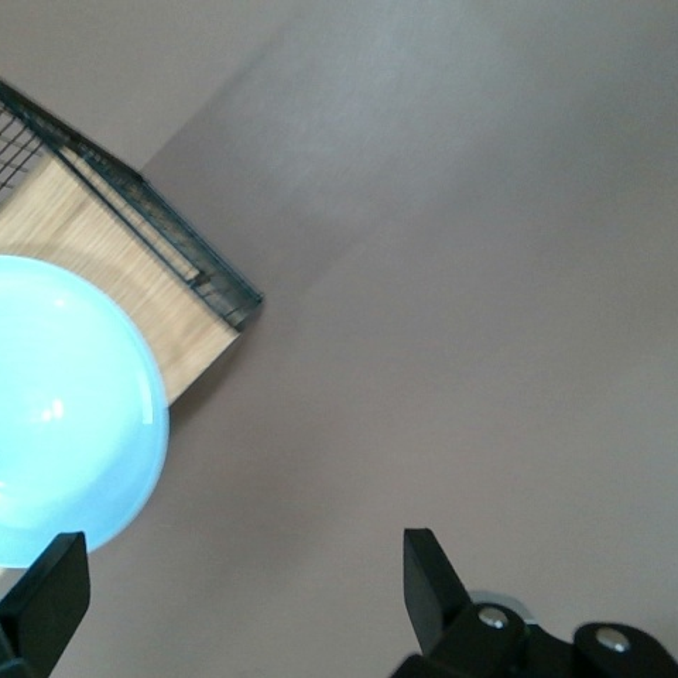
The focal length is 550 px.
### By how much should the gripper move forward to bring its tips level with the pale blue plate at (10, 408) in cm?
approximately 16.6 cm

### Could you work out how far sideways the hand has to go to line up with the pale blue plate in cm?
left by 15.1 cm

